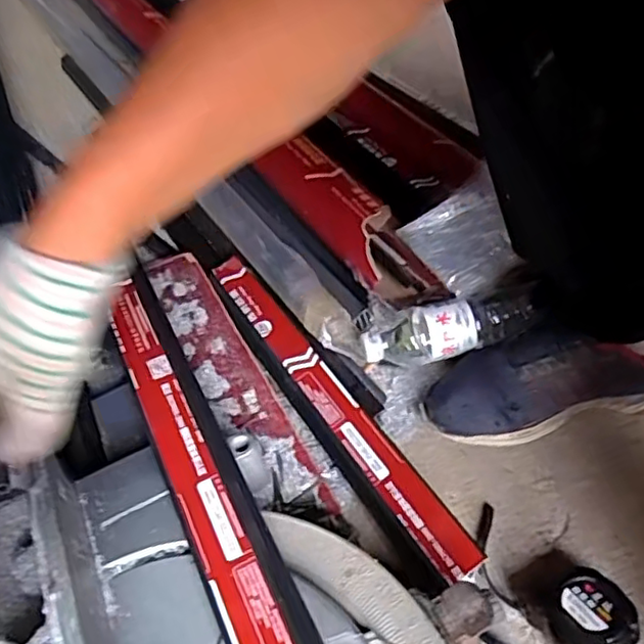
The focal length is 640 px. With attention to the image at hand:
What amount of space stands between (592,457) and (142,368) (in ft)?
1.409

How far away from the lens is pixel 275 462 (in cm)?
59.6

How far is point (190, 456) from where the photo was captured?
506mm

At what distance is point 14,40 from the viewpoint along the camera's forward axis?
4.806ft

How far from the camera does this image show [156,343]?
0.603 m

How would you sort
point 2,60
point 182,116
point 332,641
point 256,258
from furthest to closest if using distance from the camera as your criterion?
point 2,60, point 256,258, point 332,641, point 182,116

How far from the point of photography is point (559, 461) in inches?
24.14

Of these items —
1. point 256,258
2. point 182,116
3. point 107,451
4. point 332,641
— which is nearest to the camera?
point 182,116

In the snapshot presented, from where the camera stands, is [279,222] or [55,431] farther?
[279,222]

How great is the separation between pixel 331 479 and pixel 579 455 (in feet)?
0.784

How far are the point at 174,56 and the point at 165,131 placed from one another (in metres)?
0.036

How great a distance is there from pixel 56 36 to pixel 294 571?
1.399 meters

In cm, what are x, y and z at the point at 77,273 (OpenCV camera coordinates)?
(-12.3, -2.4, 32.1)

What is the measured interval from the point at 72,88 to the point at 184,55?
114.0 centimetres

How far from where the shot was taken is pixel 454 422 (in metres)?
0.624

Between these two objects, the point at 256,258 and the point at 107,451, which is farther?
the point at 256,258

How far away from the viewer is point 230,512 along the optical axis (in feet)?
1.545

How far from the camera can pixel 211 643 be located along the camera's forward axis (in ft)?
1.400

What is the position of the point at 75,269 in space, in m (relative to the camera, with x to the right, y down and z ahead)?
(-0.123, -0.026, 0.320)

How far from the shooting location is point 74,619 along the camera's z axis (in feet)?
1.255

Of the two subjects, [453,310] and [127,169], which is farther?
[453,310]

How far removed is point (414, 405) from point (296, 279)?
18.9 cm

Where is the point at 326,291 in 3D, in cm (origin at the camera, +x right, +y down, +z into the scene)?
(0.5, -3.3, 69.6)
